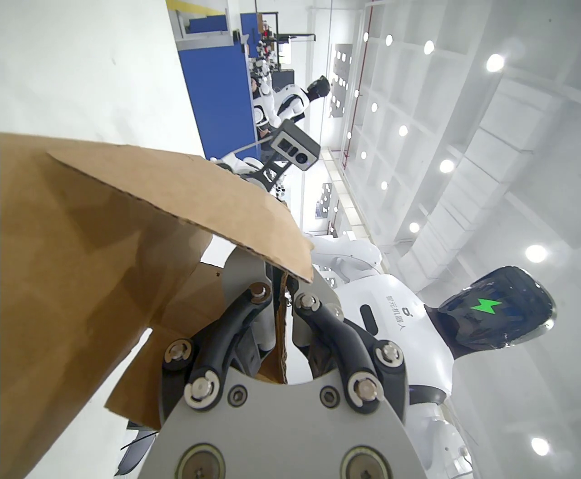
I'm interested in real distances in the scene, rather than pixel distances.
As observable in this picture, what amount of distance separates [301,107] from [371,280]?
2226mm

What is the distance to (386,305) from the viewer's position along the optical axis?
1.502ft

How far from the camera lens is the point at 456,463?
0.31 meters

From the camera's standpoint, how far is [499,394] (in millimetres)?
3197

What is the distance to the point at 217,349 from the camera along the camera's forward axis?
0.229 ft

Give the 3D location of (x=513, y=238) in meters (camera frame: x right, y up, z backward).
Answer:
(3.733, 0.106, -3.271)

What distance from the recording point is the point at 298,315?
89 millimetres

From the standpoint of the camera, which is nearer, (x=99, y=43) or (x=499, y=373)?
(x=99, y=43)

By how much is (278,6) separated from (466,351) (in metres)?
7.15

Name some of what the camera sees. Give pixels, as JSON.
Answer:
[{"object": "carton", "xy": [90, 253]}]

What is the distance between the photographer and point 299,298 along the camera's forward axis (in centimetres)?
9.1

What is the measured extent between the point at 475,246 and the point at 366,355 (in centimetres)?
518.2

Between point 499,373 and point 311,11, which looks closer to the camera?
point 499,373

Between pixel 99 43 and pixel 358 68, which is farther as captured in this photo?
pixel 358 68

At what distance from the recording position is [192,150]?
1.924 feet

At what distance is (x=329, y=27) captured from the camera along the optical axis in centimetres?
519.2

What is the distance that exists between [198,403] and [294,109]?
100.97 inches

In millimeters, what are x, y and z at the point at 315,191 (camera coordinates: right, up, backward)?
(1049, 1680, -6869)
